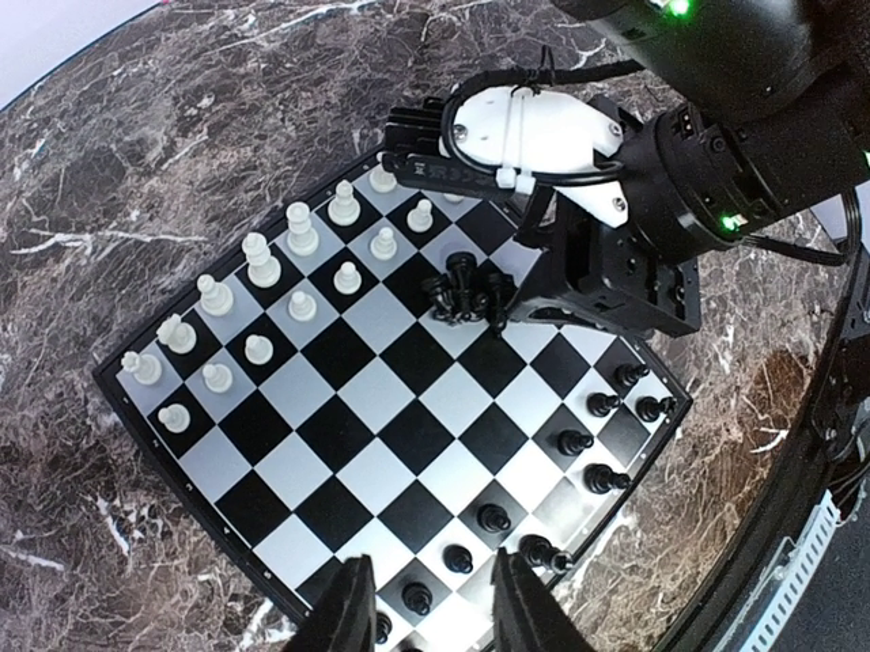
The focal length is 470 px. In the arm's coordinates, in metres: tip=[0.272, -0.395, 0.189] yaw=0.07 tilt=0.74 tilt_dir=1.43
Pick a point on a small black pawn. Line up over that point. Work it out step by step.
Small black pawn: pixel (600, 476)
Going straight down, the gripper lands at: (378, 512)
Gap right in the image ~ 0.129 m
Gap up in the image ~ 0.014 m
Image right, in the arm's axes = (cos(yaw), sin(yaw)) = (cos(0.07), sin(0.07)) = (0.998, 0.070)
Image up, in the arm's axes = (-sin(yaw), cos(yaw)) = (-0.070, 0.998)
Move = gap right * image right + gap up * image up = 0.129 * (0.998, 0.070) + 0.014 * (-0.070, 0.998) = (0.128, 0.023) m
New position = tip + move = (0.272, -0.395) + (0.128, 0.023) = (0.400, -0.372) m
Distance to move = sqrt(0.128**2 + 0.023**2) = 0.130 m
Already lined up (within 0.02 m)? 0.130 >= 0.02, so no
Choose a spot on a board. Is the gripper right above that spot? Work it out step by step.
Board: pixel (388, 420)
Going straight down, the gripper lands at: (378, 512)
Gap right in the image ~ 0.006 m
Gap up in the image ~ 0.051 m
Image right, in the arm's axes = (cos(yaw), sin(yaw)) = (cos(0.07), sin(0.07)) = (0.998, 0.070)
Image up, in the arm's axes = (-sin(yaw), cos(yaw)) = (-0.070, 0.998)
Move = gap right * image right + gap up * image up = 0.006 * (0.998, 0.070) + 0.051 * (-0.070, 0.998) = (0.002, 0.051) m
New position = tip + move = (0.272, -0.395) + (0.002, 0.051) = (0.274, -0.344) m
Distance to move = sqrt(0.002**2 + 0.051**2) = 0.051 m
Lined up (within 0.02 m)? 0.051 >= 0.02, so no
